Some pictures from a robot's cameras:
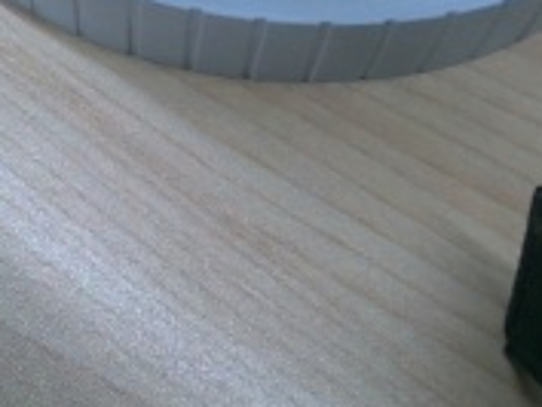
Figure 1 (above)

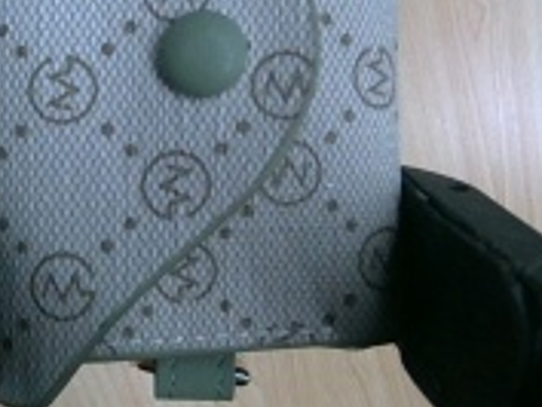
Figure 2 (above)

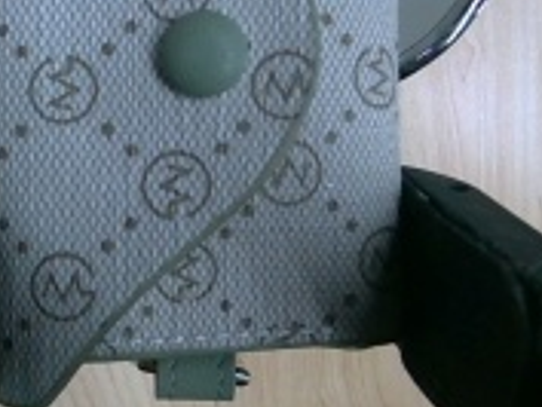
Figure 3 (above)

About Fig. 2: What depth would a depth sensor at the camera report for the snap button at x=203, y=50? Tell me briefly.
Approximately 73 millimetres.
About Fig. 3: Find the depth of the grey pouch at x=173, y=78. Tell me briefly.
Depth: 73 millimetres.
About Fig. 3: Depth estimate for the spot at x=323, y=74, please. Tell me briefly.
Roughly 79 millimetres from the viewpoint.
